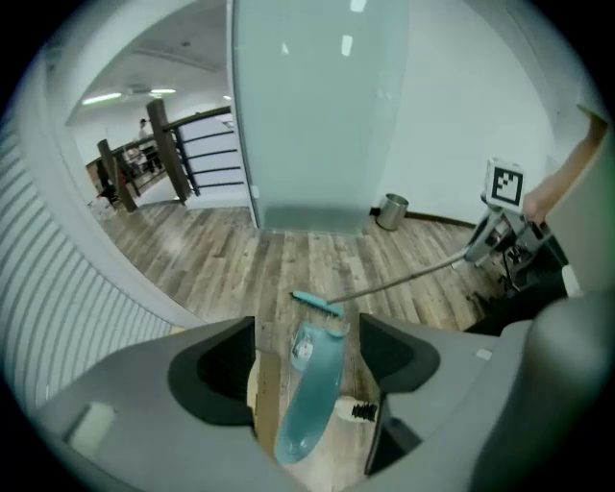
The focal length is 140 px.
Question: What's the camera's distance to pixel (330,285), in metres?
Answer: Estimated at 0.895 m.

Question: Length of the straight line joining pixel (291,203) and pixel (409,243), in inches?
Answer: approx 45.1 in

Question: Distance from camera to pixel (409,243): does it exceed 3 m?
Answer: No.

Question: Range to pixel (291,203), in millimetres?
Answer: It's 1045 mm away.

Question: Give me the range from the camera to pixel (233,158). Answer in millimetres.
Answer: I'd say 1267 mm.

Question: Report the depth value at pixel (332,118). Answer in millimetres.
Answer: 636 mm from the camera.

